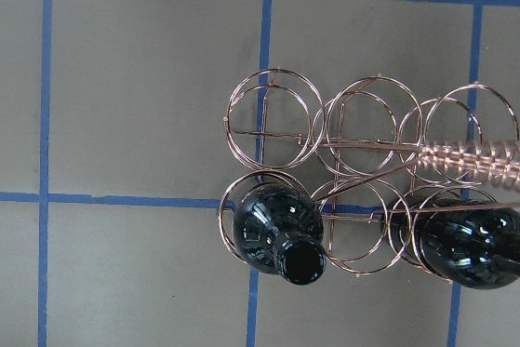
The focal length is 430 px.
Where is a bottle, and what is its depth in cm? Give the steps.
Position in the image: (276, 220)
Endpoints: (233, 233), (322, 233)
Apparent size = 322 - 233 = 89 px
Actual size ≈ 6.9 cm
Depth = focal length * actual size / apparent size = 430 * 6.9 / 89 = 33.3 cm
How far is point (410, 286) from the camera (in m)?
0.505
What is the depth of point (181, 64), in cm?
48.0
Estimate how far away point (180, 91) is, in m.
0.483
